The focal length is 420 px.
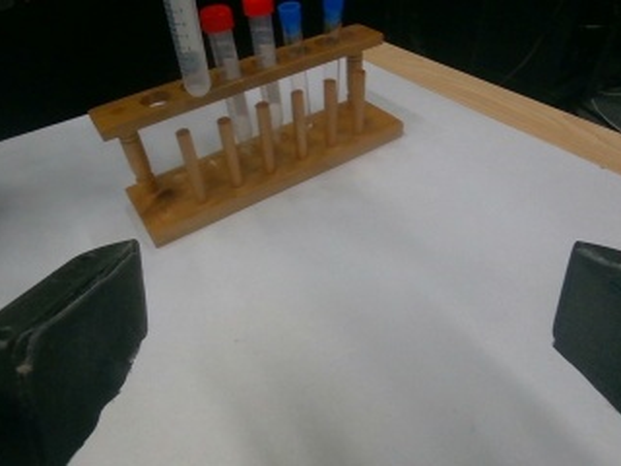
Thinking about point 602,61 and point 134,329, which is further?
point 602,61

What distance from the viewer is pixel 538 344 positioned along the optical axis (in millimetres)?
233

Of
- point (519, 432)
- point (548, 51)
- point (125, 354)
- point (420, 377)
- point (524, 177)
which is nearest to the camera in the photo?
point (125, 354)

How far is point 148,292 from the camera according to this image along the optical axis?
279 mm

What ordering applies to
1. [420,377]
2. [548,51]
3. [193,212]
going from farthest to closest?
[548,51] > [193,212] > [420,377]

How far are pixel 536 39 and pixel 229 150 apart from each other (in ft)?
4.46

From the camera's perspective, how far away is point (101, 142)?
0.42m

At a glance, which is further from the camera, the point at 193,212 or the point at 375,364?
the point at 193,212

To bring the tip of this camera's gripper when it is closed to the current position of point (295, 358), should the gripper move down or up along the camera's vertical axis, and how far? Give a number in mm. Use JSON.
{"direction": "down", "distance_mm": 64}

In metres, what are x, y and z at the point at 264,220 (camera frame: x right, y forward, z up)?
(-0.035, 0.323, 0.010)

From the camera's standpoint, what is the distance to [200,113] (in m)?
0.45

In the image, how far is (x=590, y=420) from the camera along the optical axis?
203 mm

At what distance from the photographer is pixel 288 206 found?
0.33m

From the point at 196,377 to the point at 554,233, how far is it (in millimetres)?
252

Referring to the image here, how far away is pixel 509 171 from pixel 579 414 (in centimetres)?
20.0

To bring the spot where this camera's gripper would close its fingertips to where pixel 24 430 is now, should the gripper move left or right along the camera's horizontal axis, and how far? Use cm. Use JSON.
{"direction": "left", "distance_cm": 4.7}

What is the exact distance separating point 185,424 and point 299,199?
0.18 metres

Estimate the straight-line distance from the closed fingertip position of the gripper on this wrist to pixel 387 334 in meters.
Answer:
0.15

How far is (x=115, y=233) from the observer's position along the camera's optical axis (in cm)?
32.2

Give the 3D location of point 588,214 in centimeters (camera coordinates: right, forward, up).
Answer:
(20.0, 30.4, 1.3)

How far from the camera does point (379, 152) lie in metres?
0.38

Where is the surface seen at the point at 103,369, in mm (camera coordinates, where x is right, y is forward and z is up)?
(-36, 74, -24)

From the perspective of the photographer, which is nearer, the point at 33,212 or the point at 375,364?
the point at 375,364

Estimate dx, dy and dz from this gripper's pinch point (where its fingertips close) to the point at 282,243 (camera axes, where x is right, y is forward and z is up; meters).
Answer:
(-0.028, 0.191, -0.001)

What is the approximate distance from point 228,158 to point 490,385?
225mm

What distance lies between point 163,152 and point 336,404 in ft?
0.96

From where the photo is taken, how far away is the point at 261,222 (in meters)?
0.32
